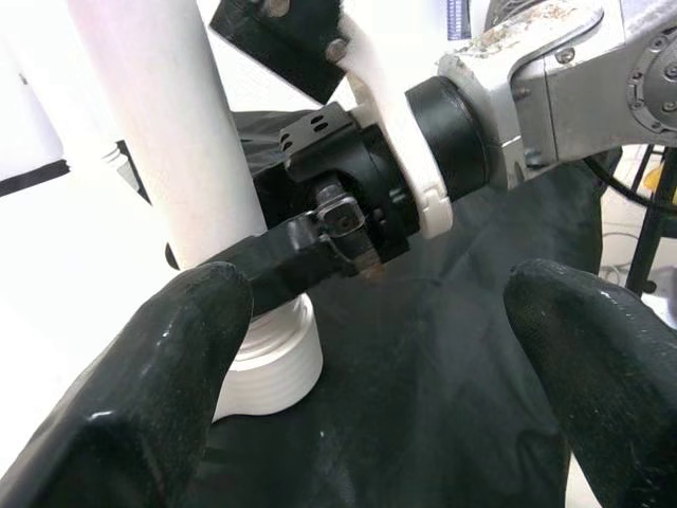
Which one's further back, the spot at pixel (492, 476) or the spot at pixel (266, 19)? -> spot at pixel (492, 476)
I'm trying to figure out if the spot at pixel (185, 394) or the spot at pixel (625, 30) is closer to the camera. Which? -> spot at pixel (185, 394)
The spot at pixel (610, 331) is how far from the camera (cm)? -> 6.6
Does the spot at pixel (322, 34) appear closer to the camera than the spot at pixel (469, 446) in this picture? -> Yes.
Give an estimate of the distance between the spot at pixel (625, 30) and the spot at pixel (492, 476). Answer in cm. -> 17.6
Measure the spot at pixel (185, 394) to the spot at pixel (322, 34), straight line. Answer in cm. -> 9.1
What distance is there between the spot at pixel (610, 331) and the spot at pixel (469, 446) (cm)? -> 15.4
